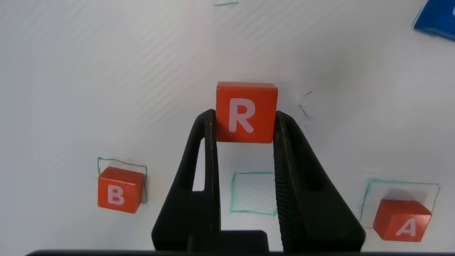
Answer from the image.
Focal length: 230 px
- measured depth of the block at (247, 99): 11.2 cm.
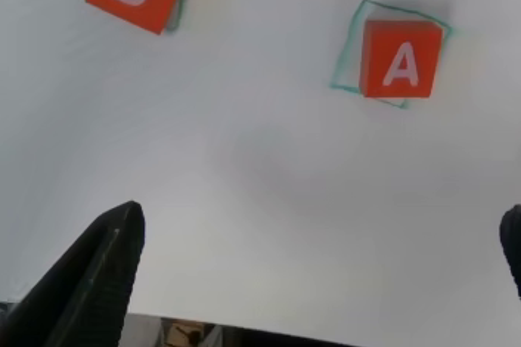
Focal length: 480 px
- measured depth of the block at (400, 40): 19.4 cm.
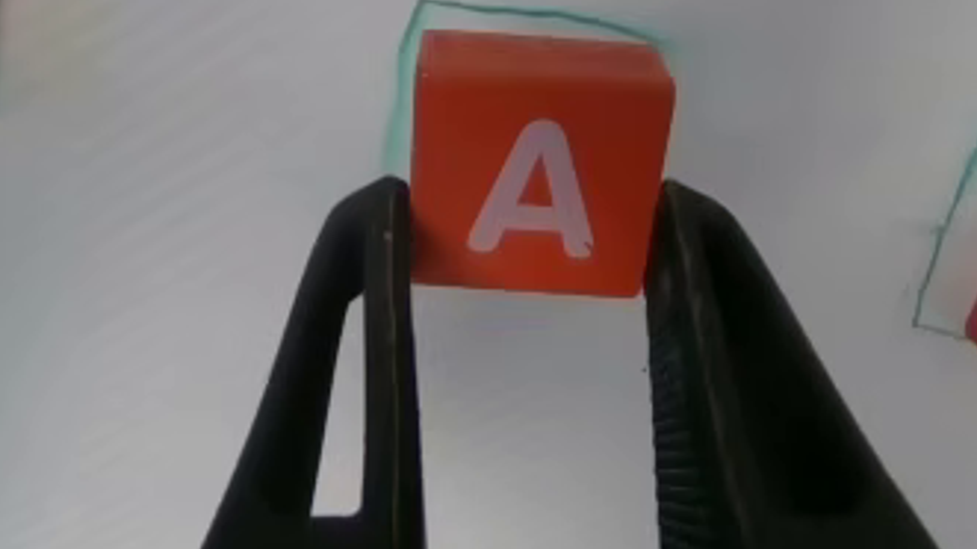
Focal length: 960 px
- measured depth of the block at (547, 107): 10.9 cm.
